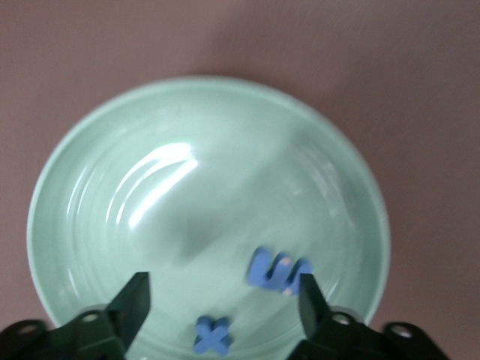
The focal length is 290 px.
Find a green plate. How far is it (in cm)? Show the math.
Pixel: (90, 149)
Opposite edges: (28, 218), (386, 218)
Size in pixels = 386 - 28 = 358 px
Real size ~ 19.1 cm
Depth = focal length * real size / size in pixels = 290 * 19.1 / 358 = 15.5 cm
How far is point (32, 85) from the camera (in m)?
0.165
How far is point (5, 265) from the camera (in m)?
0.195
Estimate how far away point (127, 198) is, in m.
0.175
